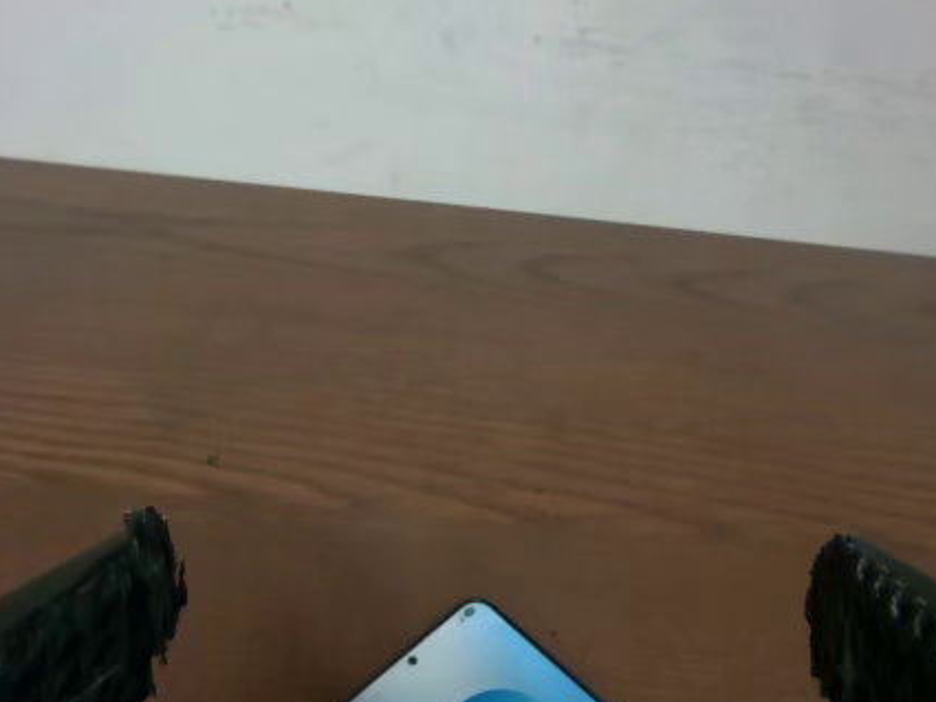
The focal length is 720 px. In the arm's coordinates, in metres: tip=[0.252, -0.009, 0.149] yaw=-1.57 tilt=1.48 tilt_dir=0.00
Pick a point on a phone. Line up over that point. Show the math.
Phone: at (476, 672)
Going straight down, the gripper lands: below the picture
Error right in the picture ≈ 0.012 m
Error up in the picture ≈ 0.084 m
Picture right, in the arm's axes = (cos(yaw), sin(yaw)) = (cos(-1.57), sin(-1.57)) = (0.001, -1.000)
Picture up, in the arm's axes = (-sin(yaw), cos(yaw)) = (1.000, 0.001)
Move = error right * picture right + error up * picture up = 0.012 * (0.001, -1.000) + 0.084 * (1.000, 0.001) = (0.084, -0.012) m
Goal = tip + move = (0.252, -0.009) + (0.084, -0.012) = (0.336, -0.021) m
Length of the move = sqrt(0.084^2 + (-0.012)^2) = 0.085 m
Already lined up (within 0.02 m)? 0.085 >= 0.02, so no
